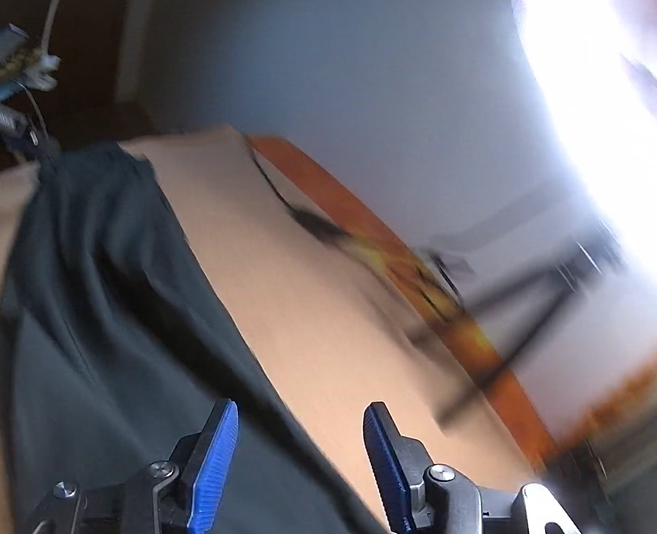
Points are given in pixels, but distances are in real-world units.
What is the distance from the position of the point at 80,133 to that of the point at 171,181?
94.8cm

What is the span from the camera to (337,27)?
369 mm

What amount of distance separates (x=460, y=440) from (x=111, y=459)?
8.72 inches

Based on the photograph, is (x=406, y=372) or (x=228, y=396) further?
(x=406, y=372)

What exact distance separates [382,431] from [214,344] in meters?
0.118

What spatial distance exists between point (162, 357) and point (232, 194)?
186mm

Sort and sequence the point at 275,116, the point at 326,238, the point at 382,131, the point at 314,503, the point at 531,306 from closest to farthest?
the point at 314,503 < the point at 531,306 < the point at 326,238 < the point at 382,131 < the point at 275,116

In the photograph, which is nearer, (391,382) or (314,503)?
(314,503)

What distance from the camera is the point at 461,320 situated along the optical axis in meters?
0.274

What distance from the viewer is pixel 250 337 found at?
0.200 m

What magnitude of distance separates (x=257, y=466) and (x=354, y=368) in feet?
0.315

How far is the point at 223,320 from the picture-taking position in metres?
0.192

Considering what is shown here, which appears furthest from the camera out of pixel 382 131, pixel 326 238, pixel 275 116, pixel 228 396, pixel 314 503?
pixel 275 116

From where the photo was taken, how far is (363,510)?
142 millimetres

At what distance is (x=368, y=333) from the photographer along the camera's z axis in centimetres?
24.1

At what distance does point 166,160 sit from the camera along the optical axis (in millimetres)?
313

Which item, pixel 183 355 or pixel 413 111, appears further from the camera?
pixel 413 111

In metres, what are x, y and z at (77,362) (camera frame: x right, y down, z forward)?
(-0.129, 0.045, 0.132)

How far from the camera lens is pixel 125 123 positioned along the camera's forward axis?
943mm

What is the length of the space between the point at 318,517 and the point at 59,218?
0.278m

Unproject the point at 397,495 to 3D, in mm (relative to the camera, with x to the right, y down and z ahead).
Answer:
(18, 55, 67)

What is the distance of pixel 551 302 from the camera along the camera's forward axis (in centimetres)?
19.4

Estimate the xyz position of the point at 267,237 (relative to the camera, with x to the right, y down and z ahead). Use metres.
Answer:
(-0.050, -0.025, 0.277)
